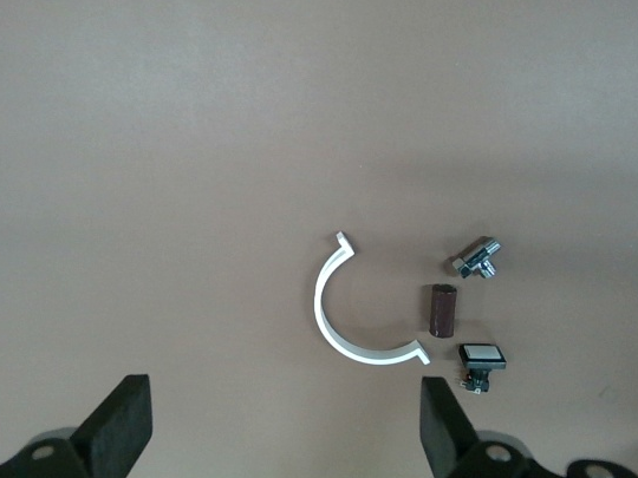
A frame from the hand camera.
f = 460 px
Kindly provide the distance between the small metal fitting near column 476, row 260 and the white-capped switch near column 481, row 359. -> 126 millimeters
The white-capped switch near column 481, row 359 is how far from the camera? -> 568 millimeters
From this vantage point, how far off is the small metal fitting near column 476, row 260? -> 545 millimeters
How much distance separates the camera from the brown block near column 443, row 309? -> 558 millimeters
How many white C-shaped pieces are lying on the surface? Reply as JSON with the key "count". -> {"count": 1}
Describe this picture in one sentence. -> A white curved piece, a shiny metal fitting, a dark brown cylinder and a black part with a pale top lie on a plain beige-grey surface, with two black gripper fingers at the bottom edge.
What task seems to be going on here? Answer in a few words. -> Picking up small parts, it seems
